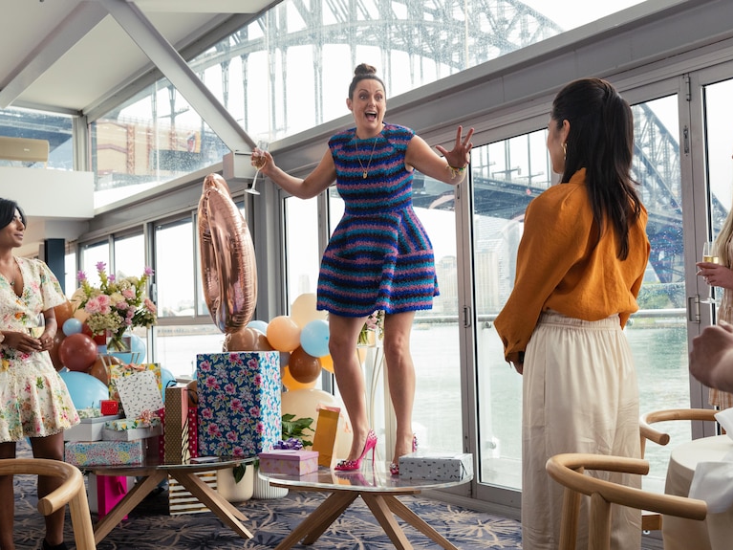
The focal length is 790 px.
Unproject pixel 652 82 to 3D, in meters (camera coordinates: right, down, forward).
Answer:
(1.15, -0.77, 3.20)

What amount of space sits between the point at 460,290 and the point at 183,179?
3627 mm

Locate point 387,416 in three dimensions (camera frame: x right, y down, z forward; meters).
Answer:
(0.11, 0.76, 4.23)

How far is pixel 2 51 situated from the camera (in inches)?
283

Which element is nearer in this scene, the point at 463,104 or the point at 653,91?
the point at 653,91

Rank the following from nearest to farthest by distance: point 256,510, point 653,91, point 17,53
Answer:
point 653,91 < point 256,510 < point 17,53

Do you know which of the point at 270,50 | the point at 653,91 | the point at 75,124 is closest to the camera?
the point at 653,91

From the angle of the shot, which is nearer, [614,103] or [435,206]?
[614,103]

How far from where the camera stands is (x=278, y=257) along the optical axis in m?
5.65

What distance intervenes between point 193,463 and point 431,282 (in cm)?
123

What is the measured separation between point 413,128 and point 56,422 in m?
2.42

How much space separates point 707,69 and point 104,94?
23.7 feet

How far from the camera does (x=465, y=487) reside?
4068 mm

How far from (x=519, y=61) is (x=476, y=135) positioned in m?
0.48

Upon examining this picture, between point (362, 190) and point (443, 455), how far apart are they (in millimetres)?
973

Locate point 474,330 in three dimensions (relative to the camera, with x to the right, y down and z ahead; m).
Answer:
(0.55, 0.28, 4.05)

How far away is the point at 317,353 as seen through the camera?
13.9 feet

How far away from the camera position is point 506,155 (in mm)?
3943

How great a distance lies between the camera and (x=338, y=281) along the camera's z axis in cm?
288

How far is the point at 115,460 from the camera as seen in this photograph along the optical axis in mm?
3201

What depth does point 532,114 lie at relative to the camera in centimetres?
370

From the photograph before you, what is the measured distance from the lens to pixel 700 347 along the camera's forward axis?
2.93 ft

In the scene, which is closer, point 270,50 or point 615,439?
point 615,439
